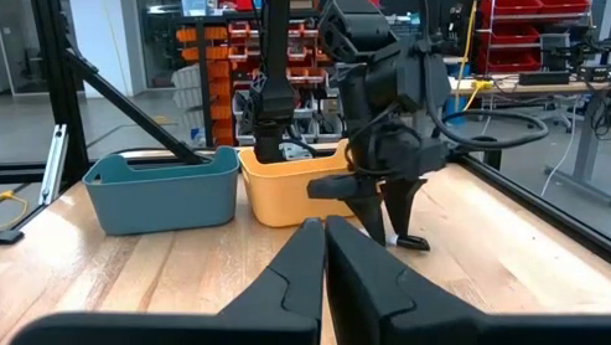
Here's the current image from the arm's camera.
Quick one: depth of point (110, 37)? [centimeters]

480.2 centimeters.

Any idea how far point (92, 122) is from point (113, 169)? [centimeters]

433.2 centimeters.

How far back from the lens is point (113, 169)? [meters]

0.619 meters.

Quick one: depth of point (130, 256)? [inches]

18.8 inches.

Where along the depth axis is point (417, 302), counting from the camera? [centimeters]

6.3 centimeters.

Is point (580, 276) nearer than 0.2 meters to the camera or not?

No.

